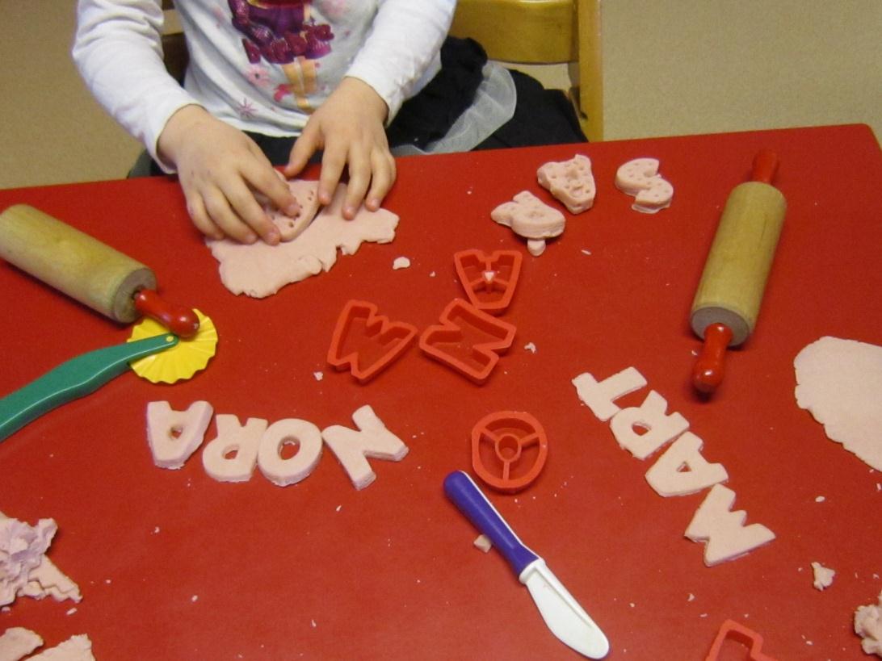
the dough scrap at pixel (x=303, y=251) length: 15 cm
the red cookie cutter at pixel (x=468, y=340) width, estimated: 5 cm
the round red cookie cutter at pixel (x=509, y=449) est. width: 5 cm
